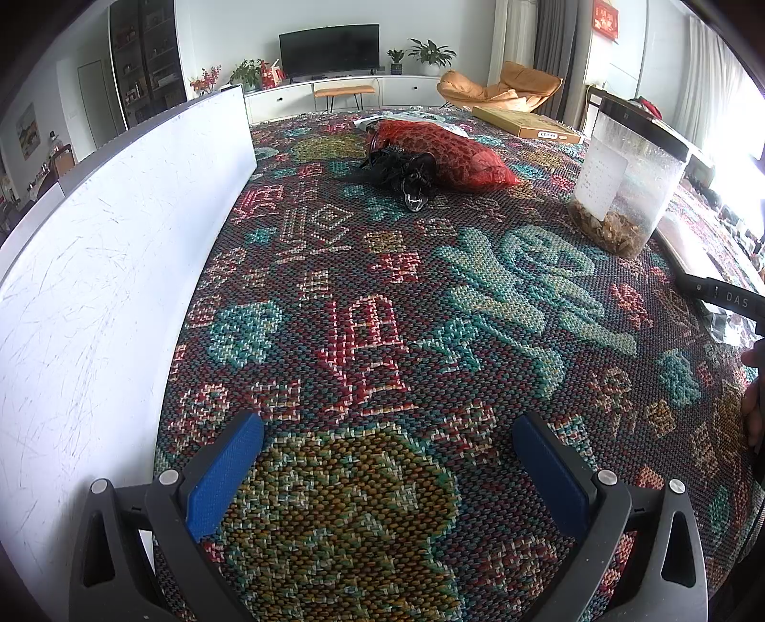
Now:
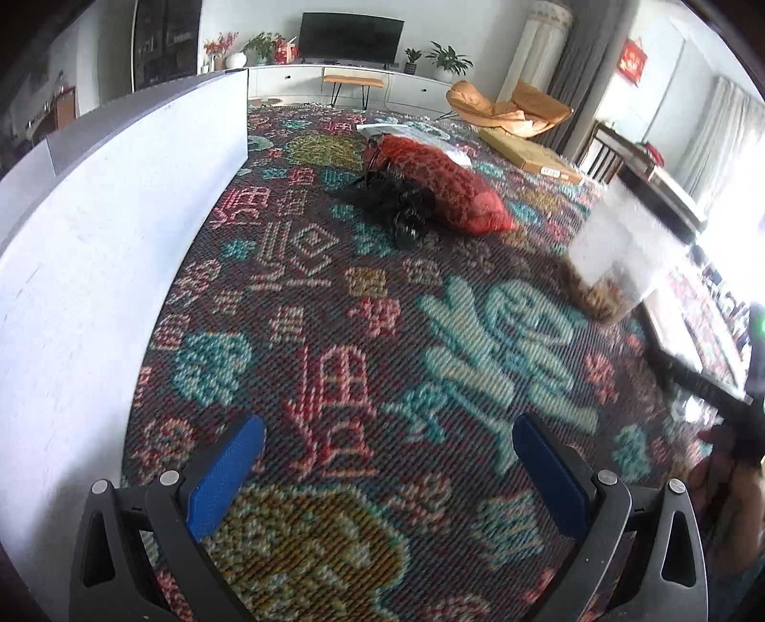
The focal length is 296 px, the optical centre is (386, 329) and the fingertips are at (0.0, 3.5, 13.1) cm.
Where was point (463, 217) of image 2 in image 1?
[465, 174]
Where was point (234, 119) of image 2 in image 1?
[238, 130]
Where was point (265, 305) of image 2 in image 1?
[291, 273]
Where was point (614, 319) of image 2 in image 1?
[633, 251]
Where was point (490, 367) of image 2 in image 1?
[516, 299]
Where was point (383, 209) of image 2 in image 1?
[389, 178]
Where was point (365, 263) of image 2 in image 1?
[380, 228]
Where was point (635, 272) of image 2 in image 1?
[641, 202]
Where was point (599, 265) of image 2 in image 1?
[604, 199]
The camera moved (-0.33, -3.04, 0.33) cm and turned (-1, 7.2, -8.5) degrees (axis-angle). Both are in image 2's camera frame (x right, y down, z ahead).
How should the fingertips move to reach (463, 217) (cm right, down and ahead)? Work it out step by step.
Same point in image 1: (465, 174)
Lens distortion: too large to triangulate
Estimated depth ≈ 19.0 cm
Right of the camera ≈ 5.3 cm
Down from the camera ≈ -7.7 cm
Offset = (right, down, depth) - fingertips = (5.3, -7.7, 19.0) - (0.0, 3.5, 13.1) = (5.3, -11.2, 5.9) cm
Between the fingers? no
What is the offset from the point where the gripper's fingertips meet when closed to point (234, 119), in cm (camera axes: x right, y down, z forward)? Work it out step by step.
Same point in image 1: (238, 130)
Lens distortion: too large to triangulate
Estimated depth ≈ 17.8 cm
Right of the camera ≈ -12.8 cm
Down from the camera ≈ -17.7 cm
Offset = (right, down, depth) - fingertips = (-12.8, -17.7, 17.8) - (0.0, 3.5, 13.1) = (-12.8, -21.2, 4.7) cm
Between the fingers? no
